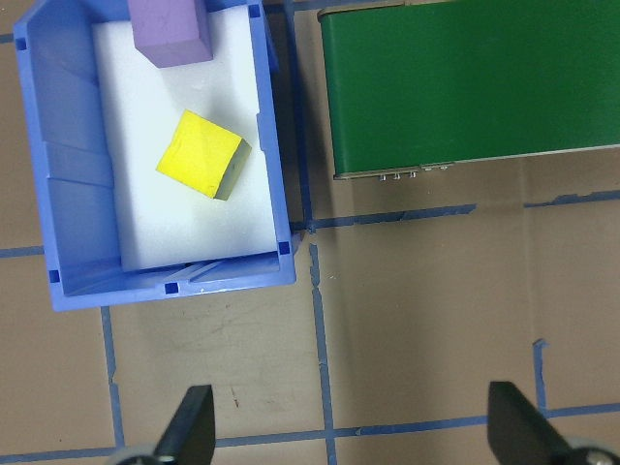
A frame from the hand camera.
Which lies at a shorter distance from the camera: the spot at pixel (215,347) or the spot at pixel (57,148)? spot at pixel (57,148)
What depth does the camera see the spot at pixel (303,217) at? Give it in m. 0.499
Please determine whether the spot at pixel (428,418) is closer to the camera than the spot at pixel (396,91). no
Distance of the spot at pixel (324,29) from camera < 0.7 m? yes
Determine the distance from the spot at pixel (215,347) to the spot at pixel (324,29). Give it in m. 0.356
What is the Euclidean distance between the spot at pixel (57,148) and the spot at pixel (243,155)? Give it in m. 0.163
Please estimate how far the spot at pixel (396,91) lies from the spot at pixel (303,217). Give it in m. 0.166
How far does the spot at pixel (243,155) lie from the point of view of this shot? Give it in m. 0.449
